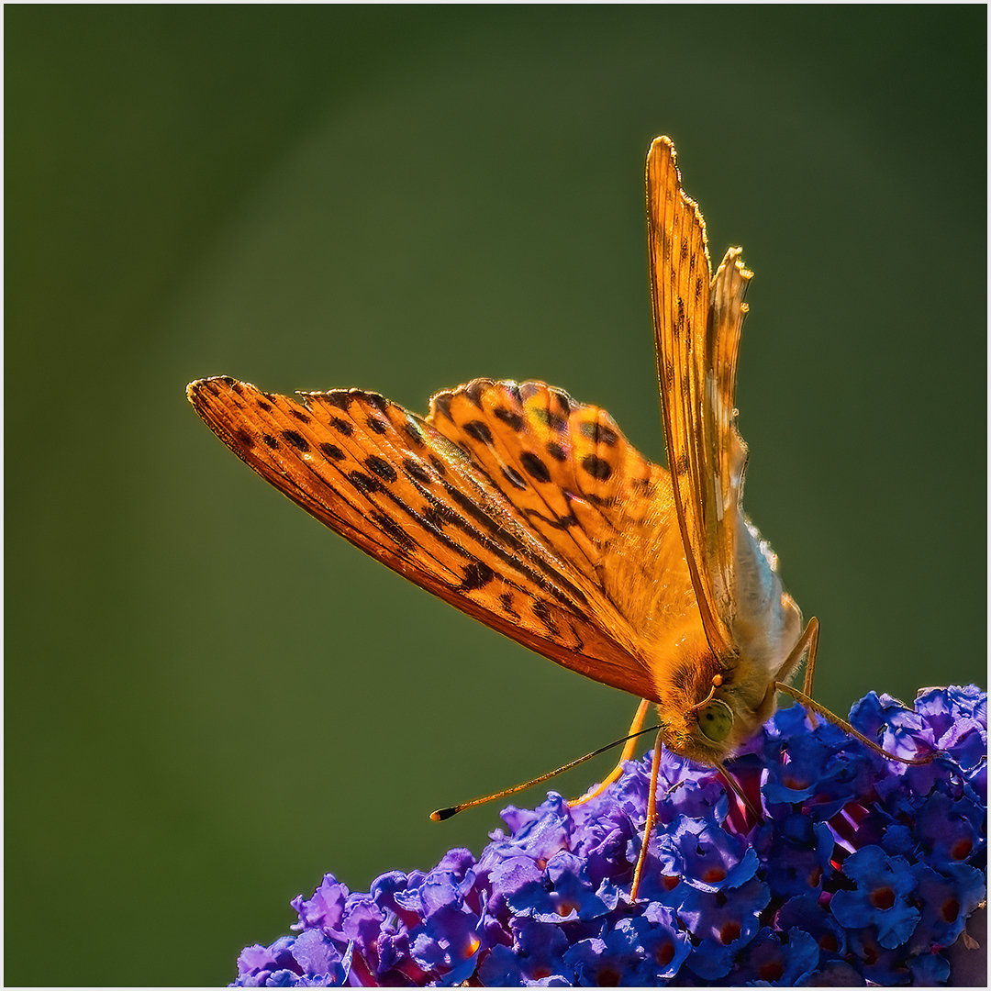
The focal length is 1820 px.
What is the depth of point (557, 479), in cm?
12.4
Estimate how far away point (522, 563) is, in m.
0.118
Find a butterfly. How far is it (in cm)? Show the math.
Pixel: (573, 506)
Edge pixels: (199, 381), (889, 755)
Size in pixels = sqrt((889 - 199)^2 + (755 - 381)^2) = 785 px
Real size ≈ 5.1 cm
Distance from the camera = focal length * real size / size in pixels = 1820 * 5.1 / 785 = 11.8 cm
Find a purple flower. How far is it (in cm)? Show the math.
Pixel: (705, 871)
Edge pixels: (240, 966), (984, 812)
Size in pixels = sqrt((984 - 240)^2 + (966 - 812)^2) = 760 px
Real size ≈ 4.6 cm
Distance from the camera = focal length * real size / size in pixels = 1820 * 4.6 / 760 = 11.0 cm
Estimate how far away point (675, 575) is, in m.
0.118
